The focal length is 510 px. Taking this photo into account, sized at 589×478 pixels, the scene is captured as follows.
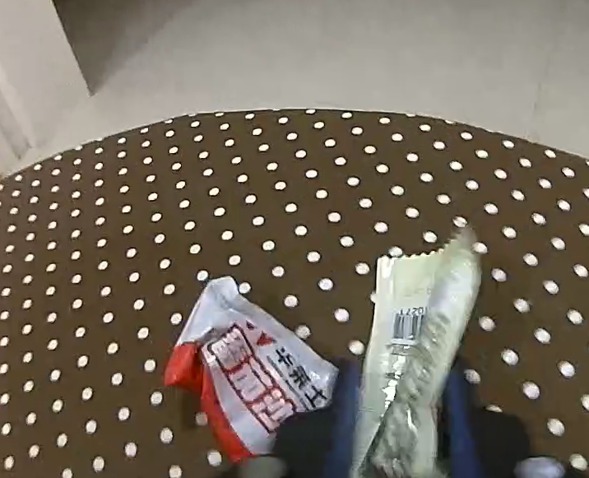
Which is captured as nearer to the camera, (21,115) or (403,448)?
(403,448)

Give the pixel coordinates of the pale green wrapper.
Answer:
[419, 350]

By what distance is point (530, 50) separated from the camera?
4.788ft

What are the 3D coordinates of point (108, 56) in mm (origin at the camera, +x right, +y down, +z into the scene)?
(-822, -764, 1979)

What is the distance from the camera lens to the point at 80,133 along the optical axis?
5.297ft

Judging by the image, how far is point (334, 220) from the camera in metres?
0.167

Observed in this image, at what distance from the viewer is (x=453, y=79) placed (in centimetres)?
140.8

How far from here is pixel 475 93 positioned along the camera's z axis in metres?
1.348

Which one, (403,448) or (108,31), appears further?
(108,31)

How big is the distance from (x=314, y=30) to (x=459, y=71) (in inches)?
23.01

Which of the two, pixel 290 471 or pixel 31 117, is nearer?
pixel 290 471

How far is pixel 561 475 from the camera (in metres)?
0.067

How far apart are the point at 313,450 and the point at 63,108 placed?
1858mm

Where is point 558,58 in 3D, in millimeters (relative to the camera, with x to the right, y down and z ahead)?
(828, -599, 1412)

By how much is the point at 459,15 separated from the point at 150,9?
1.454 meters

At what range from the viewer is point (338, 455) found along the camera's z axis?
0.084 meters

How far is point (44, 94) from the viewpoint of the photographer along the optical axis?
1.557 metres

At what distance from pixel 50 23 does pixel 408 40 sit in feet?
4.052
